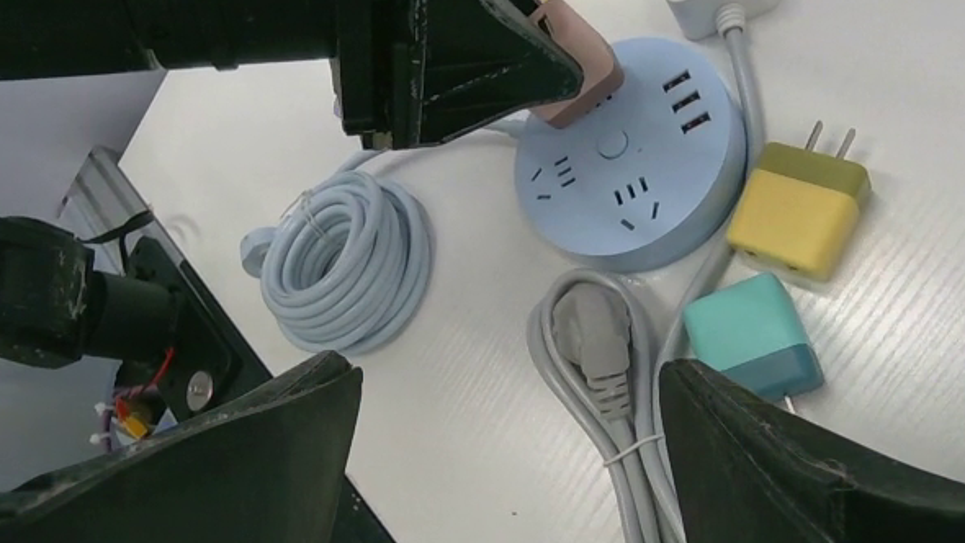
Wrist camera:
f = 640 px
Which has fewer pixel columns between it and the image's left edge: the round blue power strip or the yellow charger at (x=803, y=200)?
The round blue power strip

If this photo were flipped upside down, would the round blue power strip appear below the teal plug?
Yes

For someone standing opposite the camera and facing it, is the round blue power strip to their left or right of the yellow charger?
Right

For a person standing where the camera is and facing the same way, which hand, right or left, is farther from the teal plug?
Left

If x were measured rightward from the left edge, which of the teal plug and the image centre would have the higher x, the centre or the object?
The object

Looking from the bottom of the picture upward, is the round blue power strip seen earlier than the teal plug?
No

